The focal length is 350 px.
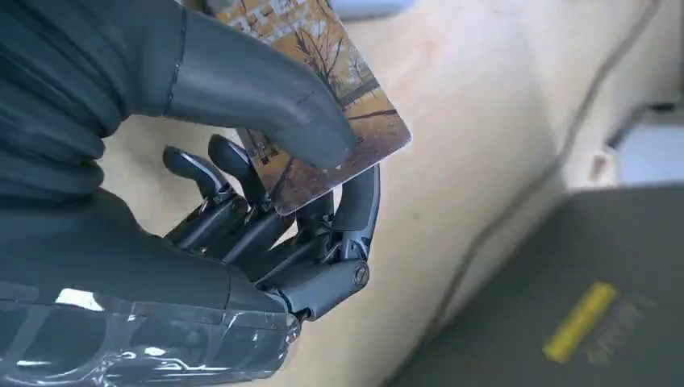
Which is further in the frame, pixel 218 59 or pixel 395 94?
pixel 395 94

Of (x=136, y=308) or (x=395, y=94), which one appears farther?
(x=395, y=94)

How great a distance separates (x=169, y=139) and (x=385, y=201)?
0.149m

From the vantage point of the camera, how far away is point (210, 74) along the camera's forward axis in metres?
0.076

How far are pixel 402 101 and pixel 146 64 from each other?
191 millimetres

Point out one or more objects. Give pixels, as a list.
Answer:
- card [373, 127]

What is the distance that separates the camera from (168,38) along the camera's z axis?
7.6 cm

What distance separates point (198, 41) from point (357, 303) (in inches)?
8.96

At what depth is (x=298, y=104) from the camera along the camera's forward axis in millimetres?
78

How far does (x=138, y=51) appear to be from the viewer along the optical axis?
0.076m

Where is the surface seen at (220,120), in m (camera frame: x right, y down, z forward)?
(-0.028, -0.017, 0.080)

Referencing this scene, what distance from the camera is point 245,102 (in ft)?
0.254

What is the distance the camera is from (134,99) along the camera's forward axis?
3.08 inches

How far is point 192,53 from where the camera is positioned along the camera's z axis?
76 millimetres

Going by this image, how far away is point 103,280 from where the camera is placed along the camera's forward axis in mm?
76

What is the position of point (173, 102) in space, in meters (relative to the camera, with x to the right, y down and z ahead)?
(-0.038, -0.021, 0.078)
